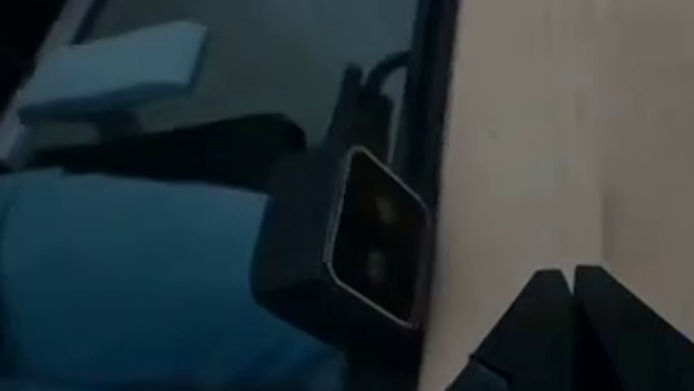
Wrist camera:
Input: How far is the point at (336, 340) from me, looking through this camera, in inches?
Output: Approximately 8.1 in.
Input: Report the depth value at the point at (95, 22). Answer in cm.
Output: It's about 240.2 cm away.
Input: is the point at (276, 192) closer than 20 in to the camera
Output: yes
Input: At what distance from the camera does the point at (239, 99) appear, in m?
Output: Somewhere near 1.787 m.
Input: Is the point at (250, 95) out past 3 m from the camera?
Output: no
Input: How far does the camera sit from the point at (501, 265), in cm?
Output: About 21.5 cm from the camera.
